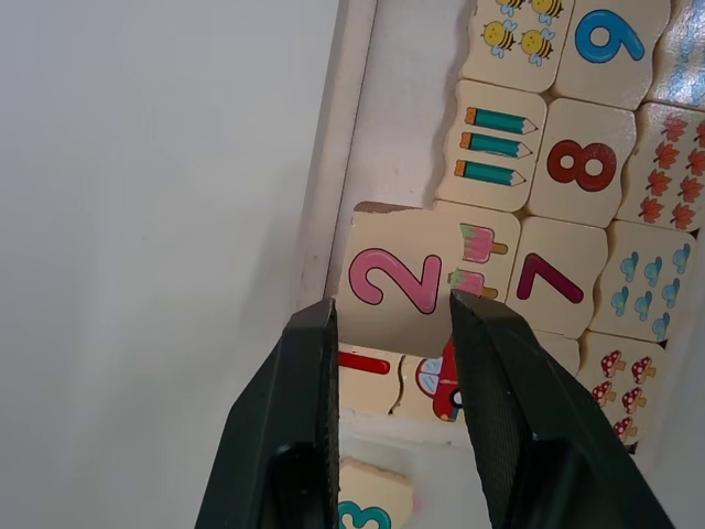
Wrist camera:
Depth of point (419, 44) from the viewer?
The depth is 12.9 centimetres.
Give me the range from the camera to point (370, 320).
About 9.8 centimetres.
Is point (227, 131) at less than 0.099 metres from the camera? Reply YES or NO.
NO
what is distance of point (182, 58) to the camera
Looks like 13.0 centimetres.
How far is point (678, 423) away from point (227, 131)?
approx 18.0 centimetres
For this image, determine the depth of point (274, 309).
That's 14.1 centimetres.
